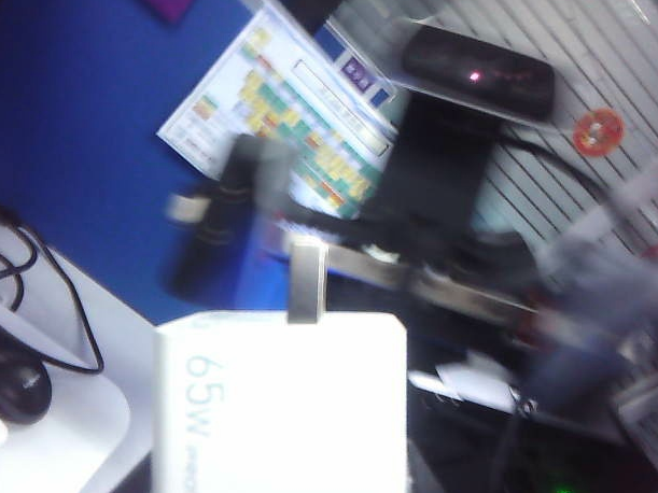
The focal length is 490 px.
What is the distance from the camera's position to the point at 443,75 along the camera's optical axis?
18.4cm

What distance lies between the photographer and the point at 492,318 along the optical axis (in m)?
0.176

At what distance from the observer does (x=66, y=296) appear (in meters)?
0.658

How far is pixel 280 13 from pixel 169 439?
22.43 inches

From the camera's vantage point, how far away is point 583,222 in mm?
1823

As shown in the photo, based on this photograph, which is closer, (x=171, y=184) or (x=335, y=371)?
(x=335, y=371)

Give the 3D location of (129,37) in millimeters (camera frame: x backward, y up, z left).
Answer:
(-585, 248, 235)

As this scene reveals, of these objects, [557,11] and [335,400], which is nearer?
[335,400]

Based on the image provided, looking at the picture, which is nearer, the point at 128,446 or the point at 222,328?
the point at 222,328

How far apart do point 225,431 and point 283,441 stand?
0.40 inches

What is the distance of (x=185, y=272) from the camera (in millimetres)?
161

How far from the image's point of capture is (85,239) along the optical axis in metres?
0.690

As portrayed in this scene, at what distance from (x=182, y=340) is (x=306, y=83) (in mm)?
544

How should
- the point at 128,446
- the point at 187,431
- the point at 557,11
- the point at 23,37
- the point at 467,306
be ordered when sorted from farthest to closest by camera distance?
the point at 557,11
the point at 23,37
the point at 128,446
the point at 467,306
the point at 187,431

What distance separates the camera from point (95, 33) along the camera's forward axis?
1.927 feet

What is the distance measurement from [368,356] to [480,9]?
1.811m

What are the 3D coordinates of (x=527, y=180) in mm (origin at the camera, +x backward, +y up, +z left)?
(-1785, 241, -722)

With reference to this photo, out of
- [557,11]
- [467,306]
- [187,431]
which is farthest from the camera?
[557,11]

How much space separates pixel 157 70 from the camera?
1.955ft

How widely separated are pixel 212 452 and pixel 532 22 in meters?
1.860

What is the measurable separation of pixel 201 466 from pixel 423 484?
0.038 m

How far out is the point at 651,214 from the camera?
179.4 cm

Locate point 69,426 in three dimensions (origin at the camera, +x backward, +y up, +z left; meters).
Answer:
(-0.489, -0.180, 0.258)
